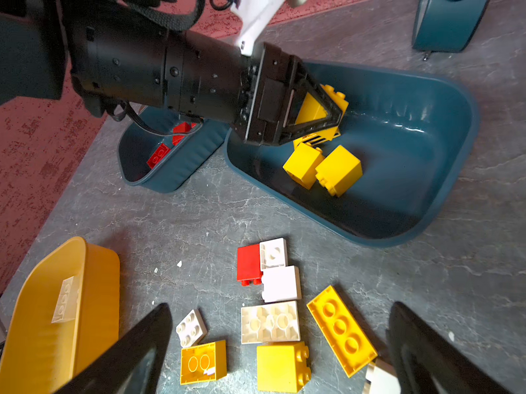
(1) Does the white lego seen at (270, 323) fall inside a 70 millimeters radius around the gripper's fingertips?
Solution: No.
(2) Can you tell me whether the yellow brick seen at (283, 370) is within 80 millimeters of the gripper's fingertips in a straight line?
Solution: No.
